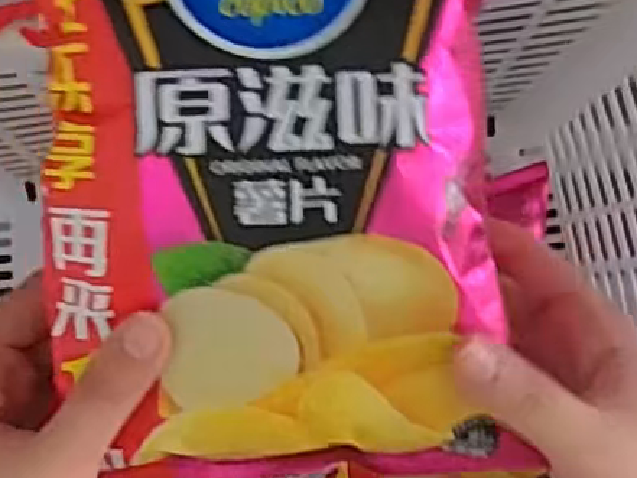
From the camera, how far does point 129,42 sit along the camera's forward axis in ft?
0.778

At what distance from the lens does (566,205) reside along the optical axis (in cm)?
58.0

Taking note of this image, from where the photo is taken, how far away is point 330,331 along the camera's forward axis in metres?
0.257

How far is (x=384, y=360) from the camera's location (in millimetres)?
261

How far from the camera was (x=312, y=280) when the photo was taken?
25.2 centimetres

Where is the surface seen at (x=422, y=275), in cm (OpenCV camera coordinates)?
(2.9, 1.0, 25.6)

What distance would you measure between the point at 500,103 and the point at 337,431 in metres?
0.354

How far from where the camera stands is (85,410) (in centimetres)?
25.8

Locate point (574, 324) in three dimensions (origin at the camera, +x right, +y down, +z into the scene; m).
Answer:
(0.083, 0.027, 0.304)

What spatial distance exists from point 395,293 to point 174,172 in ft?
0.228

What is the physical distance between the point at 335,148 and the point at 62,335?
99 millimetres

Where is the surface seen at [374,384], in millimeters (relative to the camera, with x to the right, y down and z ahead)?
(16, 41, 264)

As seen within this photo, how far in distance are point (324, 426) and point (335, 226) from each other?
0.061 meters

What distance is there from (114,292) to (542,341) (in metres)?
0.140

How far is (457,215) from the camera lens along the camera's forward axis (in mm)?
262

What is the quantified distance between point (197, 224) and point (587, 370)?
13.4 cm

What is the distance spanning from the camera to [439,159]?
0.253 m

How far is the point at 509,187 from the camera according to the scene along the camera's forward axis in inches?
21.40
